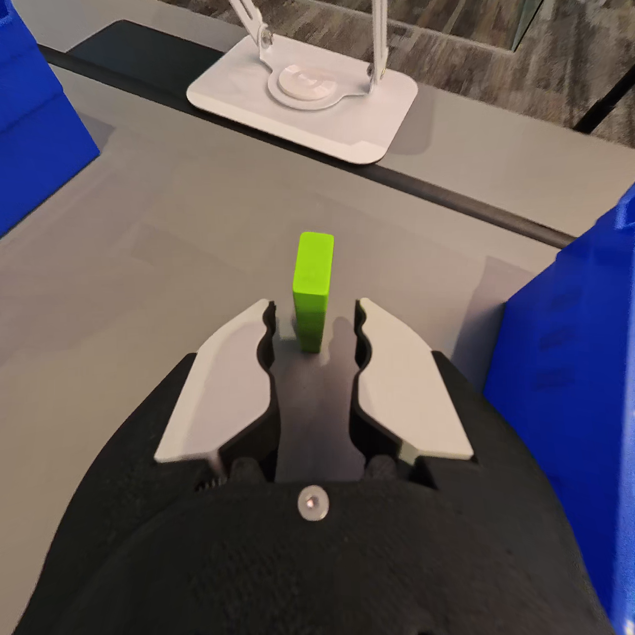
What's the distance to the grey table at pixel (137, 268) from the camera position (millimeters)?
Roughly 206 mm.

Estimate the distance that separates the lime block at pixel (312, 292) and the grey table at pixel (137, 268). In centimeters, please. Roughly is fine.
Straight line: 17 cm.

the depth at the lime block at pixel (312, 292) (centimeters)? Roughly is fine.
About 11 cm from the camera.

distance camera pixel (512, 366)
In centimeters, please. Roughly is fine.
16 cm.

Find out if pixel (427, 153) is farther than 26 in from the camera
No.

